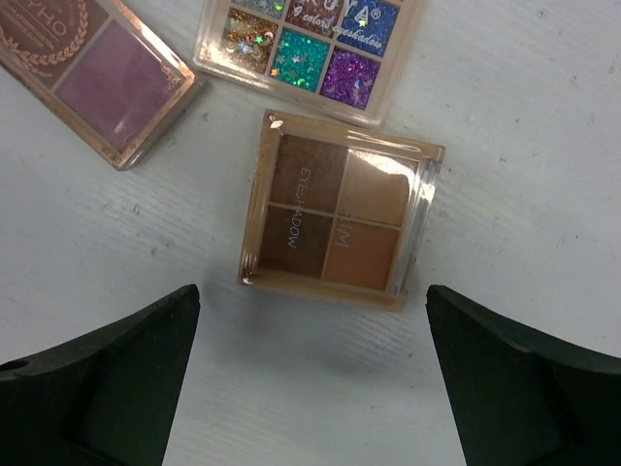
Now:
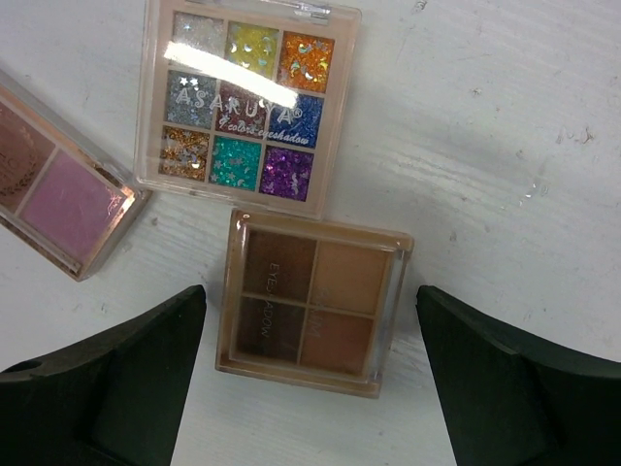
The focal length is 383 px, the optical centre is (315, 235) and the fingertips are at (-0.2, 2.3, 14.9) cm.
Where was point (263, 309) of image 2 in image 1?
[291, 217]
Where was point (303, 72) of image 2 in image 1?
out of view
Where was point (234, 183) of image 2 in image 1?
[294, 81]
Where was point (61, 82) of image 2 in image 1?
out of view
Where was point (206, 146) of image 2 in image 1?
[271, 37]
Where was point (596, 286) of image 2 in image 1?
[618, 223]
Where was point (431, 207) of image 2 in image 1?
[486, 128]
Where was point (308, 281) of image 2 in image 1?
[337, 190]
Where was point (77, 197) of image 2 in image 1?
[126, 75]
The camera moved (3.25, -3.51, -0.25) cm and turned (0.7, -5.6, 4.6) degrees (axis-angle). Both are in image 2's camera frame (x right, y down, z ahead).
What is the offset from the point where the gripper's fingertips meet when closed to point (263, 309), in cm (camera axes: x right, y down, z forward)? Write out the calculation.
Match in image 1: (291, 217)
Lens distortion: small
Without the rotation = (291, 217) rotated by (-0.7, 5.6, -4.6) degrees = (327, 222)
Shift in y = 222 − 309 = -87 px
Pixels from centre = 222 − 235 = -13 px
Depth = (focal length × move down − pixels from centre × move ahead) / shift = (383 × (-3.51) − (-13) × (-0.25)) / (-87) = (-1344.33 − 3.25) / (-87) = -1347.58 / (-87) = 15.5 cm
Right of the camera = (x − centre x) × depth / focal length = (263 − 315) × 15.5 / 383 = -2.1 cm
Down from the camera = (y − centre y) × depth / focal length = (309 − 235) × 15.5 / 383 = 3.0 cm
Offset = (right, down, depth) − fingertips = (-2.1, 3.0, 15.5) − (-0.2, 2.3, 14.9) = (-1.9, 0.7, 0.6) cm
Between the fingers? yes
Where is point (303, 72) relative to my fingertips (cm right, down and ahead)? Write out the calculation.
Match in image 1: out of view, so can't triangulate
Estimated depth ≈ 13.0 cm
Right of the camera = (x − centre x) × depth / focal length = (303 − 315) × 13.0 / 383 = -0.4 cm
Down from the camera = (y − centre y) × depth / focal length = (72 − 235) × 13.0 / 383 = -5.5 cm
Offset = (right, down, depth) − fingertips = (-0.4, -5.5, 13.0) − (-0.2, 2.3, 14.9) = (-0.2, -7.8, -1.9) cm
Between the fingers? no
